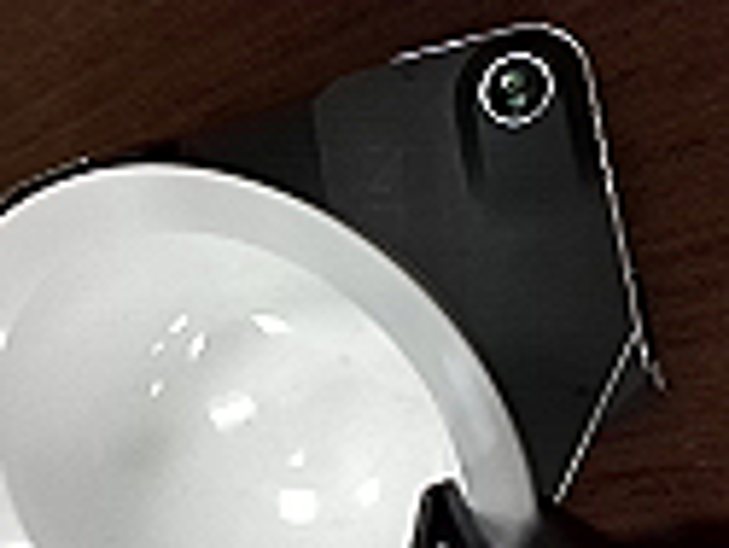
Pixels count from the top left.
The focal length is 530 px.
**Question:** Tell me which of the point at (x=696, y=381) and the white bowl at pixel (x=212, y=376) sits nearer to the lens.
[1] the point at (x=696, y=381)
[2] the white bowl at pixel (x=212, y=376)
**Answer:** 2

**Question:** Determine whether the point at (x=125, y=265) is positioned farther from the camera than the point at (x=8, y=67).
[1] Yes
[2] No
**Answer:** 2

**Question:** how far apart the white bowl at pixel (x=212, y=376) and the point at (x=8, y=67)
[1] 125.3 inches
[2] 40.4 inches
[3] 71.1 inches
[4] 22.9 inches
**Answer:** 2

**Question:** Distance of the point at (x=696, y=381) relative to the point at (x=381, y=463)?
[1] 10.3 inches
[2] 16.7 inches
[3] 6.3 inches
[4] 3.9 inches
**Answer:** 2

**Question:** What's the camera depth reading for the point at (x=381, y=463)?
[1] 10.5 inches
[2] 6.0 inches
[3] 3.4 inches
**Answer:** 2

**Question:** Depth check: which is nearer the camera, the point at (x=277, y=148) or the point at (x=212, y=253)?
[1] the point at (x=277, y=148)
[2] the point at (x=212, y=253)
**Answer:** 2

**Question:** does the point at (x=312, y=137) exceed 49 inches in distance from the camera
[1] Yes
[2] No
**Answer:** 2

